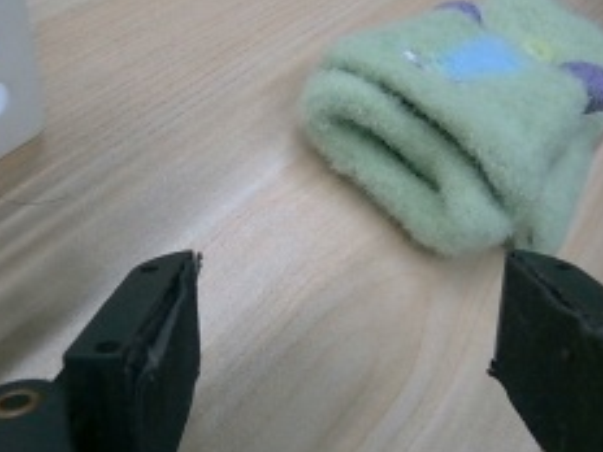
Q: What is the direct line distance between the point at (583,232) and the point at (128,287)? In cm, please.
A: 14.2 centimeters
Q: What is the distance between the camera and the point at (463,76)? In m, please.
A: 0.155 meters
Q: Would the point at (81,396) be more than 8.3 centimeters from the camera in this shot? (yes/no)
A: no
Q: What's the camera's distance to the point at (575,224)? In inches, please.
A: 6.8 inches
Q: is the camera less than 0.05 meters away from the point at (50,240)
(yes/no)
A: no
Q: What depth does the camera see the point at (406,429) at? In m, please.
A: 0.127 meters
